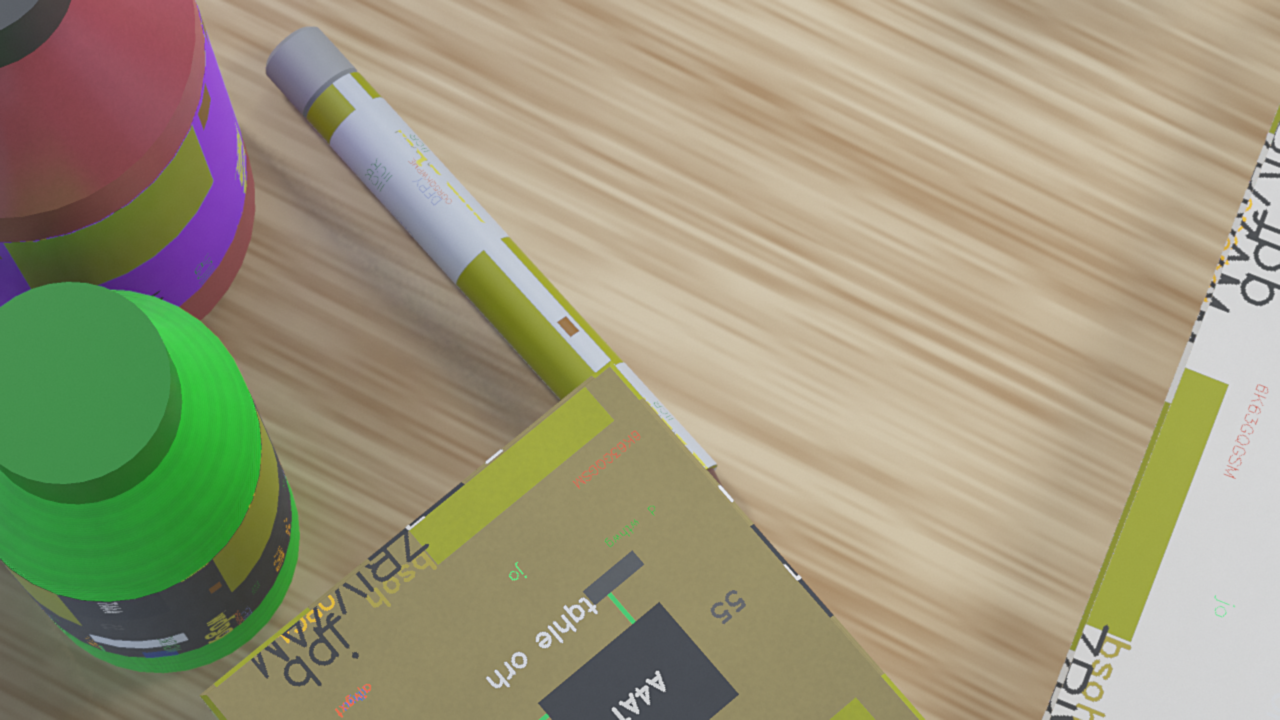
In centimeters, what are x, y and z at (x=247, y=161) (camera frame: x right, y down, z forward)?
(-6.9, -3.5, 59.8)

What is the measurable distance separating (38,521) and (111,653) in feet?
0.236

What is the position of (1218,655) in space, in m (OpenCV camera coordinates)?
(0.095, 0.049, 0.562)

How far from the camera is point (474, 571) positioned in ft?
1.508

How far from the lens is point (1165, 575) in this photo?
0.565m

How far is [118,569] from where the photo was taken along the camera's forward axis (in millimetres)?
511

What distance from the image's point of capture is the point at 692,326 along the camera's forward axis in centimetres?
60.1

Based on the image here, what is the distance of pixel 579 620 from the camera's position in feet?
1.502

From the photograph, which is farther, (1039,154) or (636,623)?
(1039,154)

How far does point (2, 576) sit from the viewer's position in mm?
589

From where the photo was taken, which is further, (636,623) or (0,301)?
(0,301)

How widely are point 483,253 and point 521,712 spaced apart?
15.2 centimetres

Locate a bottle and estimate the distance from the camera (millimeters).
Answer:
(137, 479), 496 millimeters

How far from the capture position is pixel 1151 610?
564 mm

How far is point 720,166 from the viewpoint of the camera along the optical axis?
0.609 meters

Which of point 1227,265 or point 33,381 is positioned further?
point 1227,265

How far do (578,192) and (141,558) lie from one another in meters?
0.130

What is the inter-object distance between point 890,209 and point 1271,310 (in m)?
0.071
